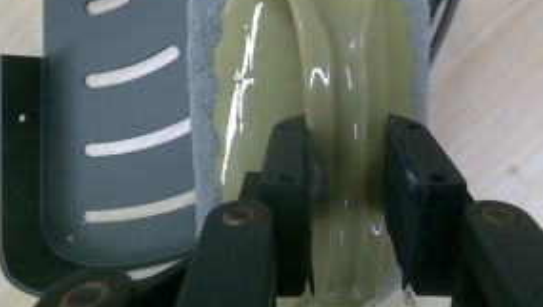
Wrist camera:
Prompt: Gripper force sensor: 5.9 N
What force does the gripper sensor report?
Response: 5.9 N

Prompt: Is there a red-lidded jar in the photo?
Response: No, there isn't one.

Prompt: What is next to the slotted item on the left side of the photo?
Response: A shiny greenish object with a fuzzy grey border is next to it.

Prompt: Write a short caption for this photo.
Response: Black gripper jaws around a glossy green object

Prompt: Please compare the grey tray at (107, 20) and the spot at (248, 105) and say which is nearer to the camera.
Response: The spot at (248, 105)

